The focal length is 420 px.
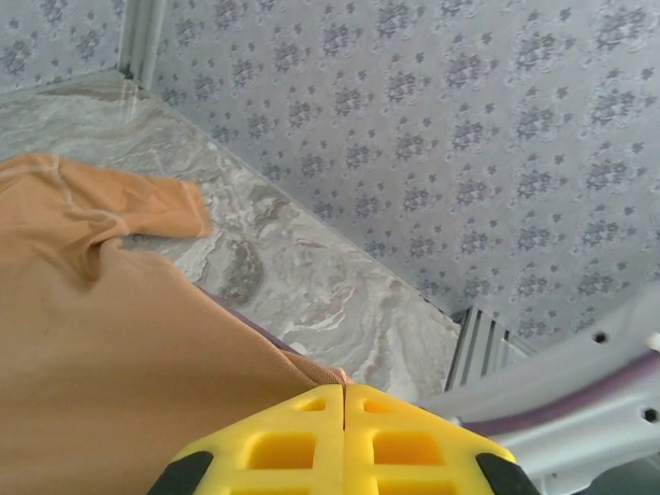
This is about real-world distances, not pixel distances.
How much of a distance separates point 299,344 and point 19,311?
0.284 metres

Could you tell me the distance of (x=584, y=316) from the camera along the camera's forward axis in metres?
0.651

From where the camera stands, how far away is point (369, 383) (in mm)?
527

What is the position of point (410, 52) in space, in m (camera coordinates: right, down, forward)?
(0.108, -0.262, 0.565)

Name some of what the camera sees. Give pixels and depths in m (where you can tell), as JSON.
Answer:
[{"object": "t-shirt", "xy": [97, 349], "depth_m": 0.332}, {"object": "sleeve", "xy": [151, 208], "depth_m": 0.521}, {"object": "purple cable", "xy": [592, 394]}]

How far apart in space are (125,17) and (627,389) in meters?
0.805

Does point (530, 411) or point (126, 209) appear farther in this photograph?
point (126, 209)

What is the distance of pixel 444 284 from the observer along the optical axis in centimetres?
72.7

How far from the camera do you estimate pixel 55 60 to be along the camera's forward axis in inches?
24.46

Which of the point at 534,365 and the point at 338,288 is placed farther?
the point at 338,288

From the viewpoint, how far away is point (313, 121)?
2.220ft

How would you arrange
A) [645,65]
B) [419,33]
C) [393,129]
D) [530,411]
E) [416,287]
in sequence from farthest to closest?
1. [416,287]
2. [393,129]
3. [419,33]
4. [645,65]
5. [530,411]

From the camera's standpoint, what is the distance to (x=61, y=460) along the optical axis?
10.73 inches

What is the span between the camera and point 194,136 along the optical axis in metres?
0.680

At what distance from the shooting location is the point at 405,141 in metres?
0.629

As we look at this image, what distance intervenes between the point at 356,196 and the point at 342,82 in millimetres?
183

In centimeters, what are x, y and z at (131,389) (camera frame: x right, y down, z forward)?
(-14.9, 10.6, 31.7)

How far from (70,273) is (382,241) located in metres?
0.475
